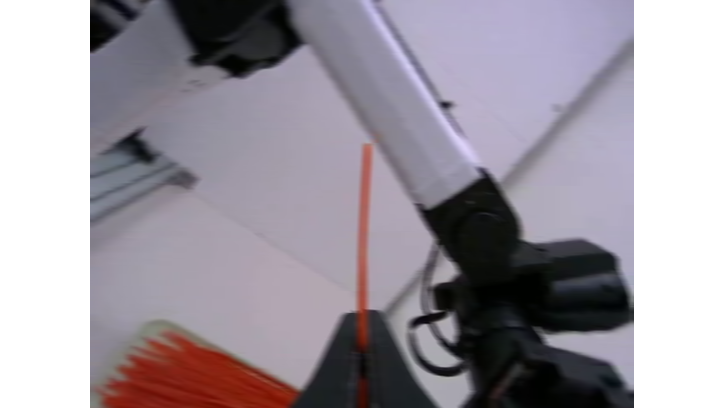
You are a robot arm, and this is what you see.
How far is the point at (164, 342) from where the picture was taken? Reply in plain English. From the viewpoint of this photo, the point at (164, 342) is 17.3 in away.
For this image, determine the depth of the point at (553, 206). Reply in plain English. Seen from the camera, the point at (553, 206) lies at a depth of 29.2 in.
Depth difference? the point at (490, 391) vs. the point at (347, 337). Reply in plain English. Seen from the camera, the point at (490, 391) lies further off than the point at (347, 337) by about 4.9 in.
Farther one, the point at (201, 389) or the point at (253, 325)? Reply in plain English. In terms of distance to the camera, between the point at (201, 389) and the point at (253, 325) the larger belongs to the point at (253, 325).
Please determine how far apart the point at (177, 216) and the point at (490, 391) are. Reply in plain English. Taking depth into account, the point at (177, 216) and the point at (490, 391) are 26.6 in apart.
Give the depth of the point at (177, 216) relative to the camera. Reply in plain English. The point at (177, 216) sits 26.9 in from the camera.
